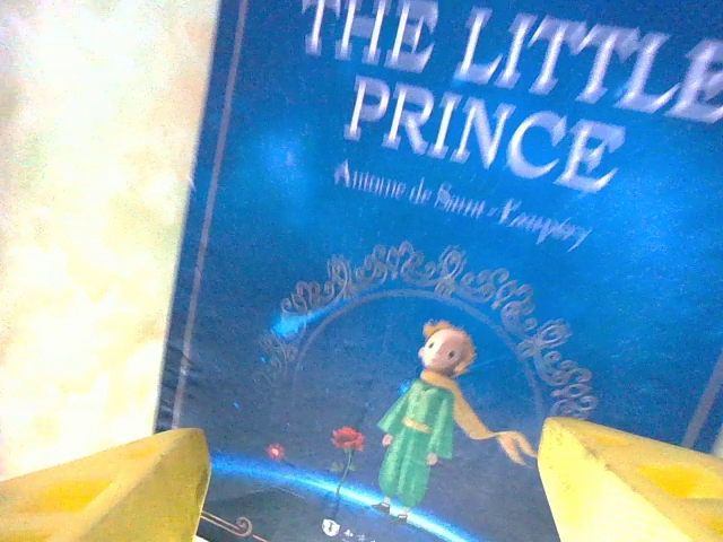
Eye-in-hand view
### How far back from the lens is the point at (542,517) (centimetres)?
11.4

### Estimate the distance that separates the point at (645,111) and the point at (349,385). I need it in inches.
3.8

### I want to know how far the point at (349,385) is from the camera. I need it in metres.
0.123

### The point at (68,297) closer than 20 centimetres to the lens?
Yes.

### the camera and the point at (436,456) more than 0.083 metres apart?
Yes.

